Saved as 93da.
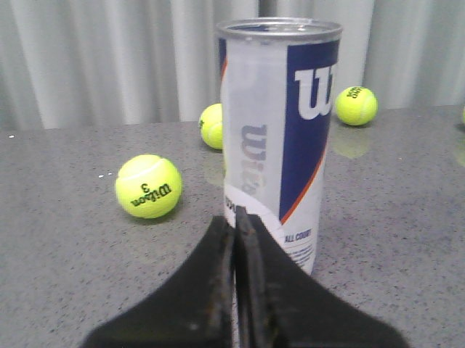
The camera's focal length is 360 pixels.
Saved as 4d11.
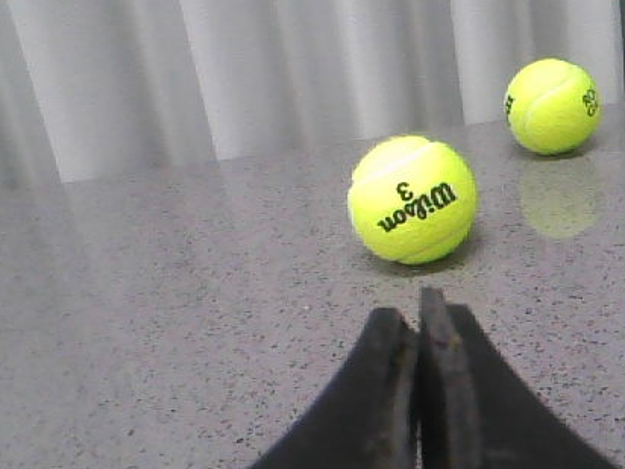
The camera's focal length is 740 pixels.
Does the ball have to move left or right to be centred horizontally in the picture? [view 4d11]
left
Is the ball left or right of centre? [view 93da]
left
